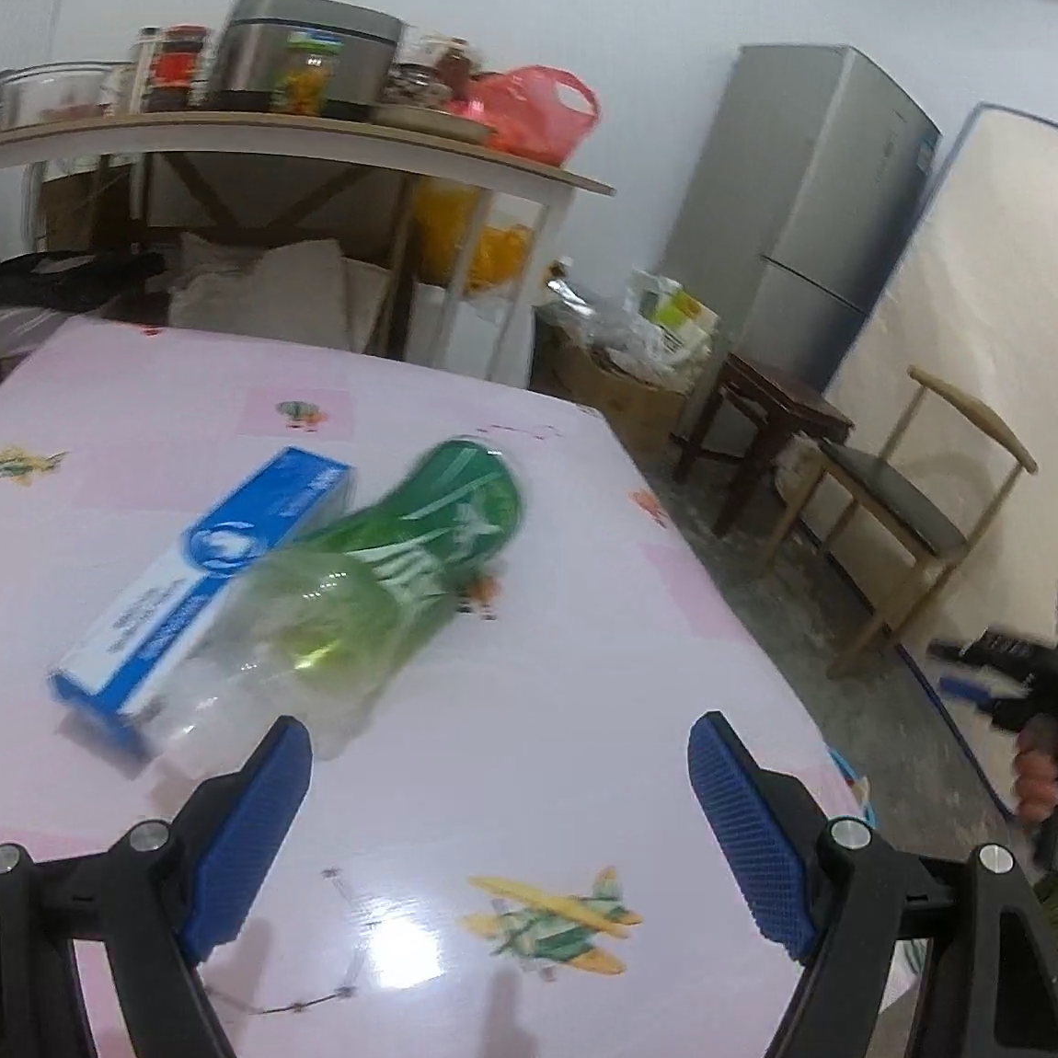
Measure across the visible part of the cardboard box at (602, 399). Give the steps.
Actual size ≈ 35.6 cm
Edge pixels: (559, 380), (671, 429)
Size in pixels = √((671 − 559)² + (429 − 380)²) = 122 px
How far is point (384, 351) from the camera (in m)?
1.41
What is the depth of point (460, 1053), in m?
0.14
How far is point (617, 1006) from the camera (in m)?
0.16
